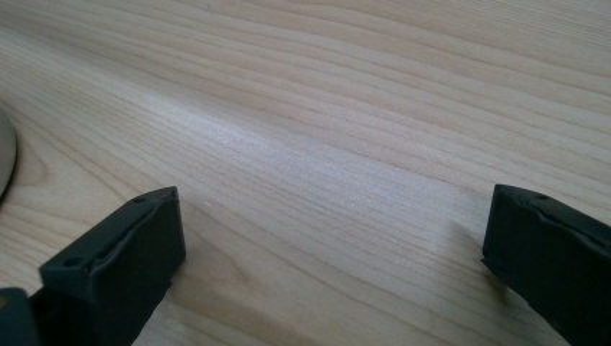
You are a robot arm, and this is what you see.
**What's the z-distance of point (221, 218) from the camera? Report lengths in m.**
0.103 m.

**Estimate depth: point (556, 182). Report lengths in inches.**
It's about 4.3 in away.

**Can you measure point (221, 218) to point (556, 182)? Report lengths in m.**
About 0.117 m, straight-line.

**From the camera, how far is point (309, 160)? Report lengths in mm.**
It's roughly 113 mm from the lens.

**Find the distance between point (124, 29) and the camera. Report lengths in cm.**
Maybe 14.5 cm.

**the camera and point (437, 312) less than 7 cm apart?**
no

